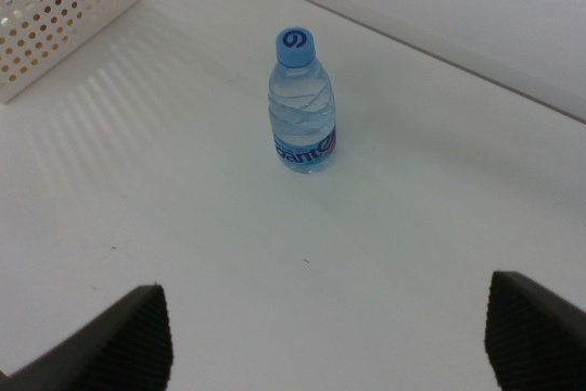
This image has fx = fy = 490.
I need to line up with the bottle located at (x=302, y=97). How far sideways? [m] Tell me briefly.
Approximately 0.013 metres to the left.
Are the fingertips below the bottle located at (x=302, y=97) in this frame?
Yes.
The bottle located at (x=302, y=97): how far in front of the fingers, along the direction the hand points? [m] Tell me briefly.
That'd be 0.346 metres.
